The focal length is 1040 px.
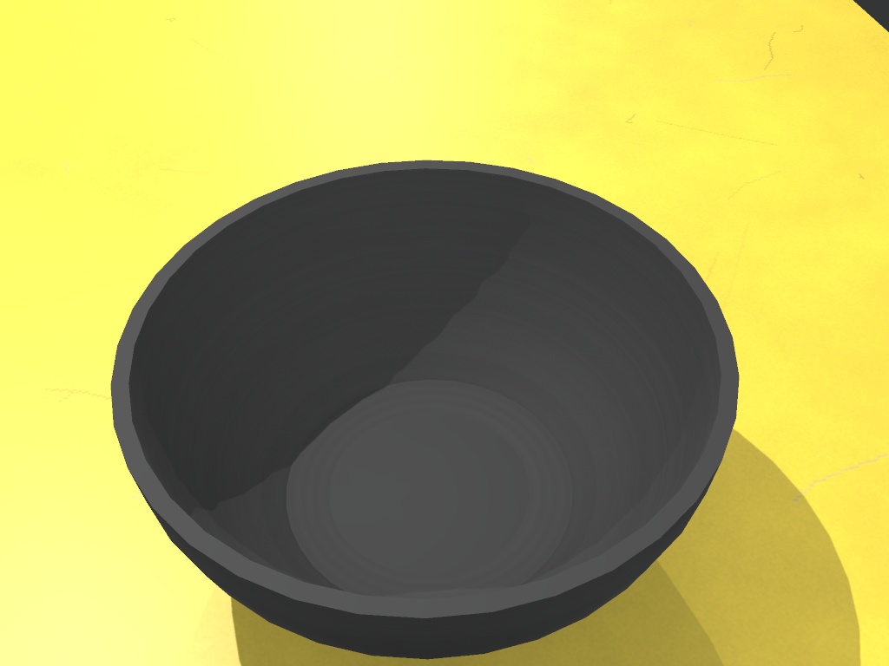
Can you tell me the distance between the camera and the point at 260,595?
0.15 metres

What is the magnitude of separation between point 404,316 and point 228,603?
0.07 m

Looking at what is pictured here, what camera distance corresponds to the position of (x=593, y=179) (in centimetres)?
29.4

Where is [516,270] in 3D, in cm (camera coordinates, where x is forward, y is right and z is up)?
(22.8, 1.6, 1.4)

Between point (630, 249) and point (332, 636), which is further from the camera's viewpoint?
point (630, 249)

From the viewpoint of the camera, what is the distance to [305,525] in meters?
0.21

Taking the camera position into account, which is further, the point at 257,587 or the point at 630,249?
the point at 630,249

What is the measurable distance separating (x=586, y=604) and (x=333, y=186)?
10.4 cm

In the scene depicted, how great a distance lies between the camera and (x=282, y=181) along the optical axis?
0.29 m

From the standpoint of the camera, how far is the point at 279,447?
0.22 metres

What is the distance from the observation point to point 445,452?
0.723 feet

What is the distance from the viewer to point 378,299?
0.23 meters

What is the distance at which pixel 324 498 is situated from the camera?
212 mm

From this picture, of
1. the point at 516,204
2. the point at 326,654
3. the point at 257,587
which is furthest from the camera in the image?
the point at 516,204

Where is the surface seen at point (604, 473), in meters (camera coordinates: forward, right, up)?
(0.208, 0.032, -0.028)

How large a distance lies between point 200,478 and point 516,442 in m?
0.07

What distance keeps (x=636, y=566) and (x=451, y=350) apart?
0.287 ft

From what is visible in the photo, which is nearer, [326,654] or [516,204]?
[326,654]

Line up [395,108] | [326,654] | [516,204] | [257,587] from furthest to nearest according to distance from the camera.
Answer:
[395,108] → [516,204] → [326,654] → [257,587]

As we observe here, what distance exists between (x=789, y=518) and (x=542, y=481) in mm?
51

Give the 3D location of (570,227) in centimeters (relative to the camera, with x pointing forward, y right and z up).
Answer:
(21.7, 2.6, 2.2)

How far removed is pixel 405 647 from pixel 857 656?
0.296ft

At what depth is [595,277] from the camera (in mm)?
218
